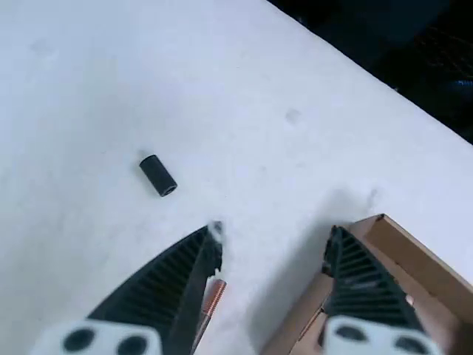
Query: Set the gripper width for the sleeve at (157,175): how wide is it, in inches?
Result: 0.6 inches.
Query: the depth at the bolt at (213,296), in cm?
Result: 26.0 centimeters.
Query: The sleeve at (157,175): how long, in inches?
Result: 1.4 inches.
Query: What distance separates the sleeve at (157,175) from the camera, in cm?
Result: 27.1 centimeters.
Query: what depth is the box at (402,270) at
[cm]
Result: 28.1 centimeters.
